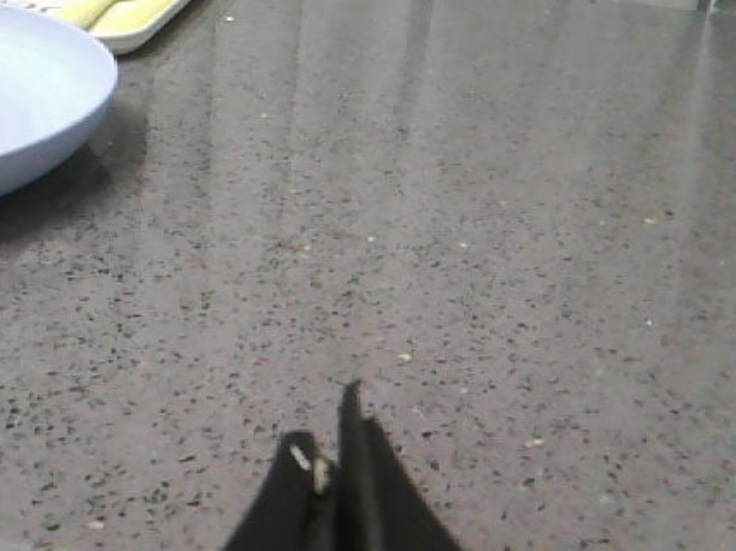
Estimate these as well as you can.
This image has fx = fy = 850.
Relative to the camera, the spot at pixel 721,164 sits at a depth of 42 centimetres.
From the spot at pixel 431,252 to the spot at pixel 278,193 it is 7 centimetres.
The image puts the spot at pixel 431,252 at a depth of 31 centimetres.
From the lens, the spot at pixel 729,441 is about 24 centimetres away.
